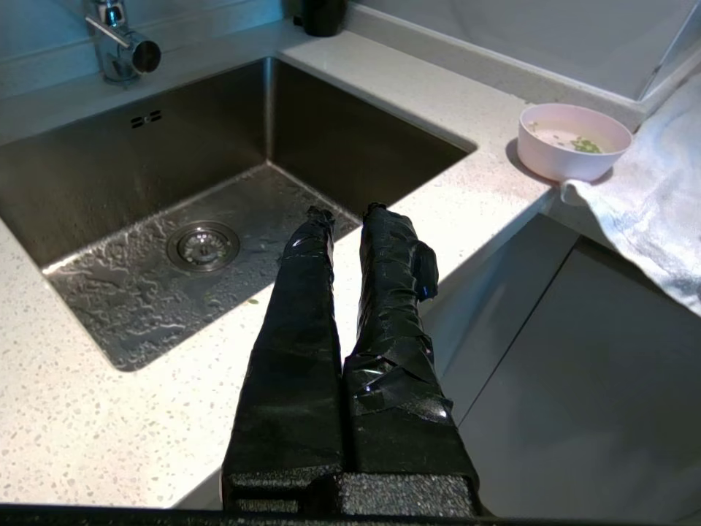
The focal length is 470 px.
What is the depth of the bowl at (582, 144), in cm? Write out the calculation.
Physical span ≈ 11.7 cm
Edges: (518, 138), (627, 149)
Apparent span = √((627 - 518)² + (149 - 138)²) = 110 px
Distance from the camera = focal length × physical span / apparent span = 470 × 11.7 / 110 = 50.0 cm
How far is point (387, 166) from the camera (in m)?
0.713
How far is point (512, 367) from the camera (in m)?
0.743
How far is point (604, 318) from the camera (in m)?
0.586
